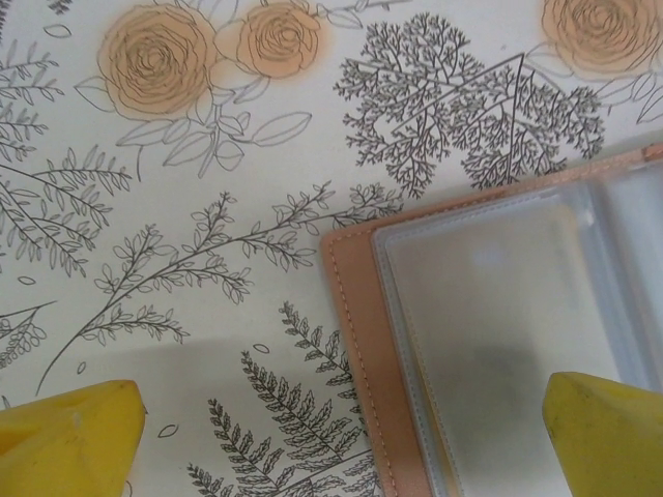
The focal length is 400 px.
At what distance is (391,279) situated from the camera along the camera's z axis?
0.125m

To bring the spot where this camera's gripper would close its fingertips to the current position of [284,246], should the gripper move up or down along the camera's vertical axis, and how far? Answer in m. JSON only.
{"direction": "up", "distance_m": 0.035}

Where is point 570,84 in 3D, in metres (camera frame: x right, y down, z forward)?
(0.076, -0.053, 0.129)

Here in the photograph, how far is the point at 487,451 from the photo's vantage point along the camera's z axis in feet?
0.400

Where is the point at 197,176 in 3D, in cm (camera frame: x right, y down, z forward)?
(-4.5, -2.4, 13.1)

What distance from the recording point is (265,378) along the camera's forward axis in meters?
0.126

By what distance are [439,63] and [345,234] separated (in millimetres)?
64

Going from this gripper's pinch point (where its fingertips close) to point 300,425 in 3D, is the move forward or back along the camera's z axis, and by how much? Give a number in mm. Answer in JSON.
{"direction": "forward", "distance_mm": 31}

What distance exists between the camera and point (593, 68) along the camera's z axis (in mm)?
129

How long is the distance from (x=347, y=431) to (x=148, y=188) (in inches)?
3.93

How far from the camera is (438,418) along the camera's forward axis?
0.123 m

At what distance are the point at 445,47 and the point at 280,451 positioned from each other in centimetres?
14.0

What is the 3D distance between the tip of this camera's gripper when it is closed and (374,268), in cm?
4.4

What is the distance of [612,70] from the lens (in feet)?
0.422

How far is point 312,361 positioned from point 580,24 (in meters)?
0.139

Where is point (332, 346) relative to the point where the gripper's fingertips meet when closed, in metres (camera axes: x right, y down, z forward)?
(-0.003, -0.004, 0.032)

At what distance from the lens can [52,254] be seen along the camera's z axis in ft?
0.428

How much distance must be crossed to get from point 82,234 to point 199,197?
4.0cm

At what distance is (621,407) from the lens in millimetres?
72

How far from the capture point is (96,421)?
0.079 metres

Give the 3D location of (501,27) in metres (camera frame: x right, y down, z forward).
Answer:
(0.055, -0.073, 0.131)

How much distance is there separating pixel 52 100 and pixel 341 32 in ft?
0.326
